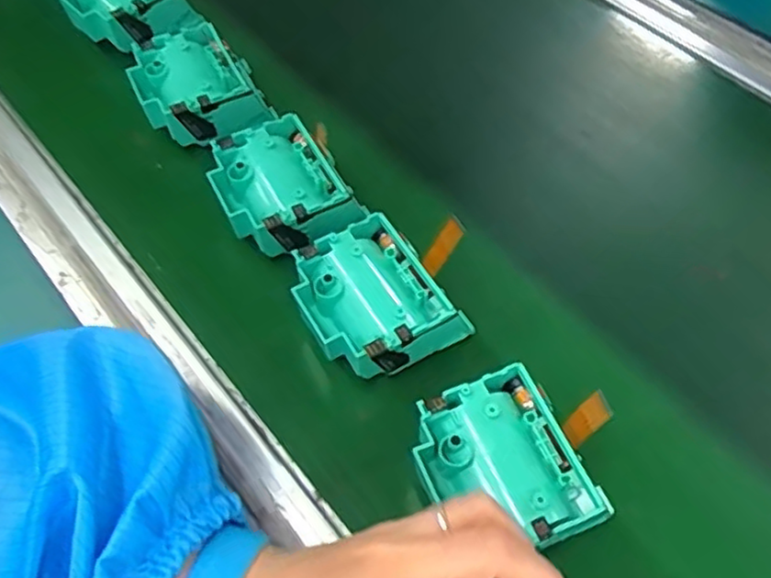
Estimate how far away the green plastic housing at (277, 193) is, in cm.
39.1
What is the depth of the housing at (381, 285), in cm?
35.0
